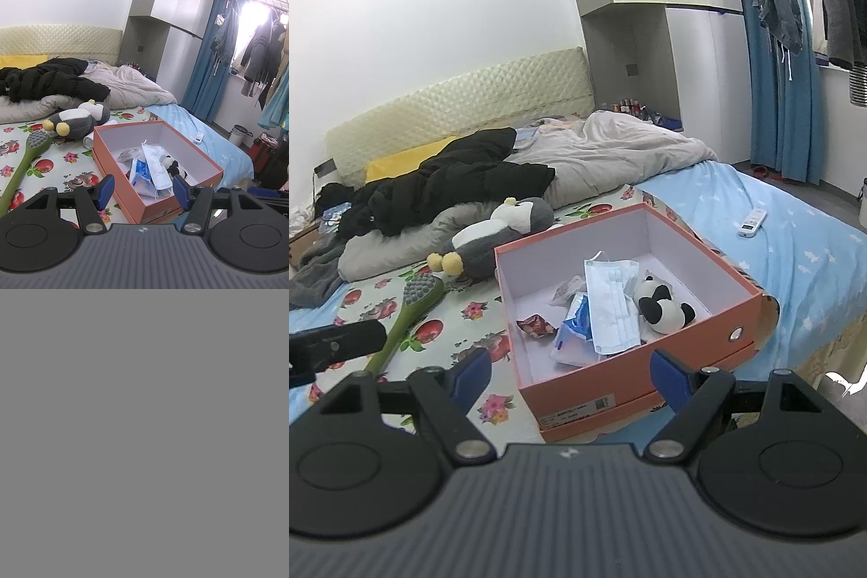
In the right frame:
What depth would a depth sensor at the camera report for the small panda plush near (664, 307)? A rough figure will do. Write numbers in words.
eighteen inches

Tell me if the remote near (753, 222) is beyond 43 inches from the camera.
nope

Is the grey penguin plush near (495, 231) less than 10 inches from the camera?
nope

From the viewpoint of this shot, is the tissue pack near (574, 329) under 40 inches away?
yep

